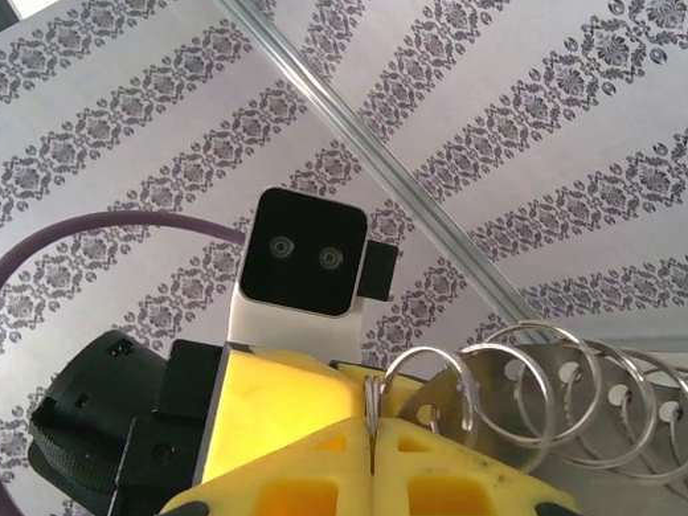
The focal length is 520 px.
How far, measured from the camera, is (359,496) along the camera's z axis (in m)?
0.07

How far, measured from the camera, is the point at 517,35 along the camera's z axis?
52.2 cm

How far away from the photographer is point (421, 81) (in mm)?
685

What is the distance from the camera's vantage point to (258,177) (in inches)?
33.02

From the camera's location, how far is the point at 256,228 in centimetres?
18.7

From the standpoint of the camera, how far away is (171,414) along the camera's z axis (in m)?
0.16

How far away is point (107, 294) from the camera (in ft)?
2.49

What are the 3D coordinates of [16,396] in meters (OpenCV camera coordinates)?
(-0.433, 0.183, 0.710)

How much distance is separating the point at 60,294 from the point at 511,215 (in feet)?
2.12

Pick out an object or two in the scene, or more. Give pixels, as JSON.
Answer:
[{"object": "keyring", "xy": [610, 402]}]

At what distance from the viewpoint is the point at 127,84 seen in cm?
80.7

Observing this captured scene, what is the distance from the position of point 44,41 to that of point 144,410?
0.77m

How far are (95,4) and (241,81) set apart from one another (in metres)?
0.24

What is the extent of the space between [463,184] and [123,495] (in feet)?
2.28

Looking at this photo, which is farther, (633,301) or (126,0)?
(126,0)

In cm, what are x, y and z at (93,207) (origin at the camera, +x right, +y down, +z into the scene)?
(-36.3, -7.4, 77.0)

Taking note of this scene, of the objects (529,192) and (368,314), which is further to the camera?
(368,314)

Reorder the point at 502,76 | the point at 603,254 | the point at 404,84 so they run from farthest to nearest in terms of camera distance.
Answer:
1. the point at 404,84
2. the point at 603,254
3. the point at 502,76
